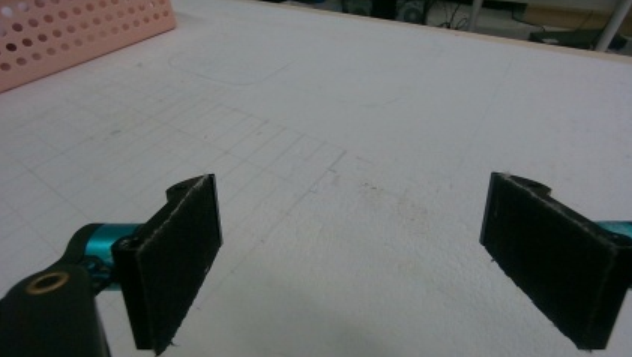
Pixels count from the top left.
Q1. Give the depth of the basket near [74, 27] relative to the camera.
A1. 37.6 centimeters

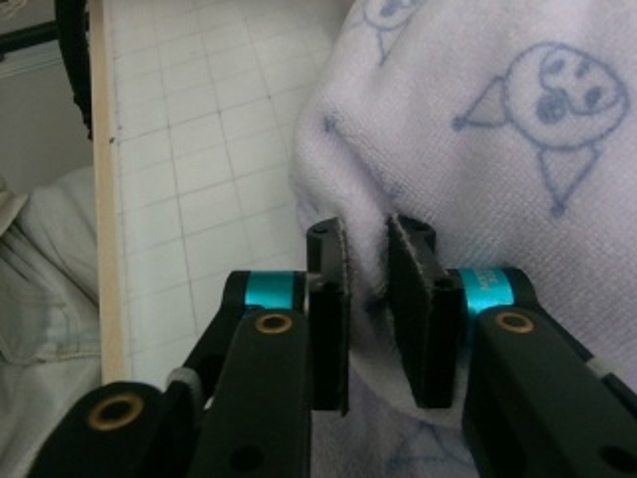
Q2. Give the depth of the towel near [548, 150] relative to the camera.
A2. 9.0 centimeters

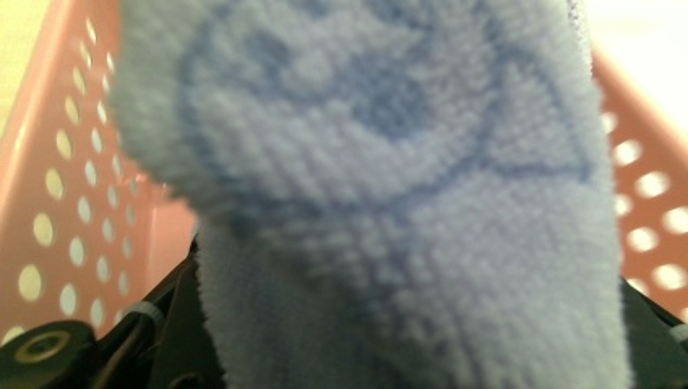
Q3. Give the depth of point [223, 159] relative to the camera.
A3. 4.7 centimeters

